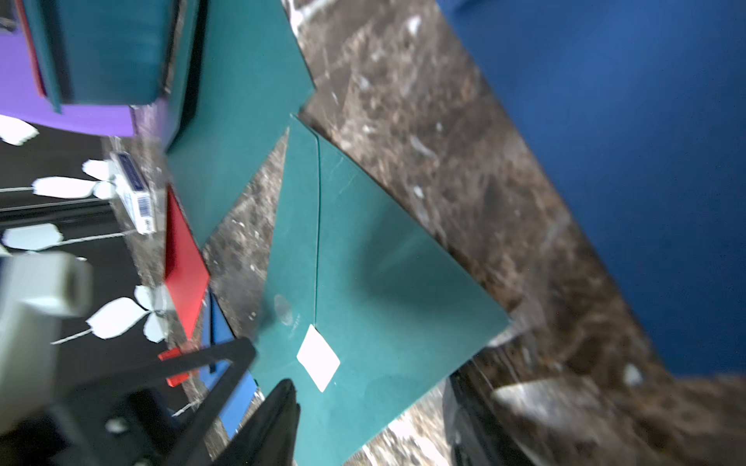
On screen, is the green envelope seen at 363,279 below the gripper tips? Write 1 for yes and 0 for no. 0
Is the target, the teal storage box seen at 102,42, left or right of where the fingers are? left
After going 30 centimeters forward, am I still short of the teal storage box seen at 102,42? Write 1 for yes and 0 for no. 0
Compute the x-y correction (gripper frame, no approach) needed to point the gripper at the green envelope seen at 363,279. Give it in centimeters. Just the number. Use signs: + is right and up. [-0.3, 2.3]
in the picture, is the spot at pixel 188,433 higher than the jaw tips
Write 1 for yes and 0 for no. 0
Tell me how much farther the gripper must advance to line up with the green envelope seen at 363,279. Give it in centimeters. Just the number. 3.2
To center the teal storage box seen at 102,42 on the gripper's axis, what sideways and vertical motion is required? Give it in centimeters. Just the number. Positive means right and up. [-16.0, 11.6]
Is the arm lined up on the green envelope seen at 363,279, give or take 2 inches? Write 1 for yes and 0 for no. 1
